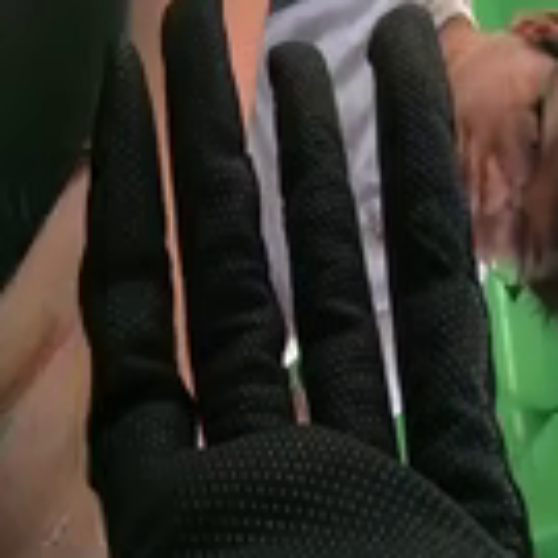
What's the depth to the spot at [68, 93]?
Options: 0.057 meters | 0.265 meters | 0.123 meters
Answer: 0.265 meters
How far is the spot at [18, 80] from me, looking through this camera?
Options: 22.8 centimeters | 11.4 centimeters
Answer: 22.8 centimeters
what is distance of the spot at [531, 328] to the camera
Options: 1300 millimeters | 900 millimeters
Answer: 1300 millimeters
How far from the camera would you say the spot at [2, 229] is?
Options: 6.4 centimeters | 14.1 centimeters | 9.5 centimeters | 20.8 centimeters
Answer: 20.8 centimeters
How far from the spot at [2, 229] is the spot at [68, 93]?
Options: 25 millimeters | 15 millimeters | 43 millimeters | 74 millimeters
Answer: 74 millimeters
